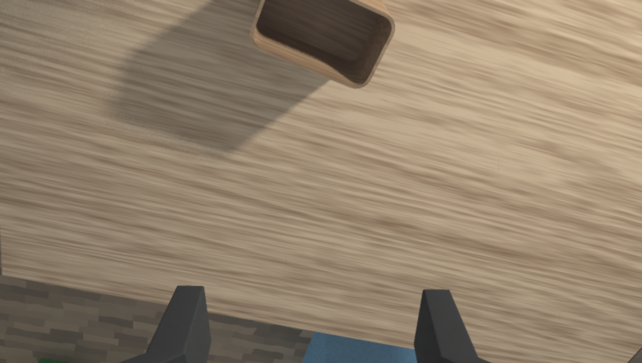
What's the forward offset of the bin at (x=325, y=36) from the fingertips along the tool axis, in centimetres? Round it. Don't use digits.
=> thirty-six centimetres
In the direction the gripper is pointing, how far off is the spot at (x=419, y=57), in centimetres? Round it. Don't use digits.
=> thirty-seven centimetres
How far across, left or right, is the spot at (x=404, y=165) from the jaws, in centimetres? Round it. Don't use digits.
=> nine centimetres right
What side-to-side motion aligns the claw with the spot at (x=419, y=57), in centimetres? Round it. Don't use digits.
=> ten centimetres right
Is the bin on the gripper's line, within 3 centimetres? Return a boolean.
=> true
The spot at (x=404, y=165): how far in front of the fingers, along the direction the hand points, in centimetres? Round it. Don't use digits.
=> thirty-seven centimetres
